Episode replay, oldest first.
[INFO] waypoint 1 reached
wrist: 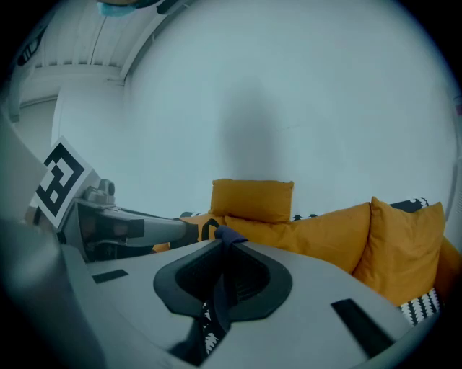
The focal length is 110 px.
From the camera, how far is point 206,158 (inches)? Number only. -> 23.4
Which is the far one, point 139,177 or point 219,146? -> point 139,177
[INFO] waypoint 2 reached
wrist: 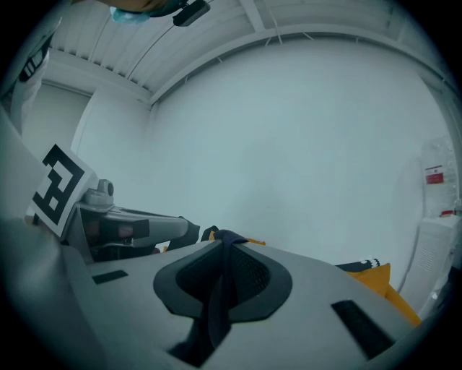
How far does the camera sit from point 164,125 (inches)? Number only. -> 48.9
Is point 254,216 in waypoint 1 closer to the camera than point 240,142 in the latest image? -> yes
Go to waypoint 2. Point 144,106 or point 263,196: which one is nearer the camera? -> point 263,196
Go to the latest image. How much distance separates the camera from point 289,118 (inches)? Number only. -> 23.8
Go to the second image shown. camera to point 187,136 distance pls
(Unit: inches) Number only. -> 39.5
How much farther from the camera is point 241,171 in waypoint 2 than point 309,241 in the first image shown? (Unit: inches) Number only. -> 18.2
